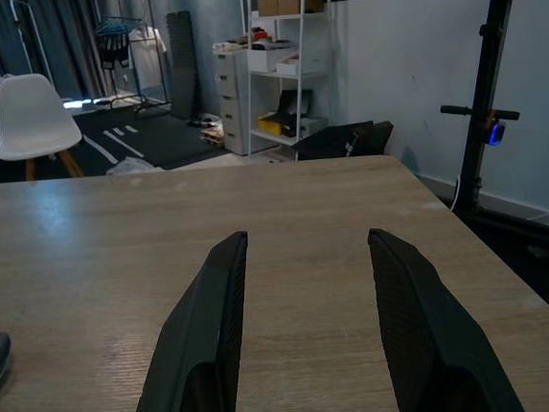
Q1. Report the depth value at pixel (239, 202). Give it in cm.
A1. 52.7 cm

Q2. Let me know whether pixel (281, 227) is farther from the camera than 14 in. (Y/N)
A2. Y

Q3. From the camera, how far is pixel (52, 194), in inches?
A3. 22.7 in

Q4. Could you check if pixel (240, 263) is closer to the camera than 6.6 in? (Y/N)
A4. Y

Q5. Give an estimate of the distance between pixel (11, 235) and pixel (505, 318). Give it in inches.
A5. 21.1 in

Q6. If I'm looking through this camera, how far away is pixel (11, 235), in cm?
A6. 47.2 cm

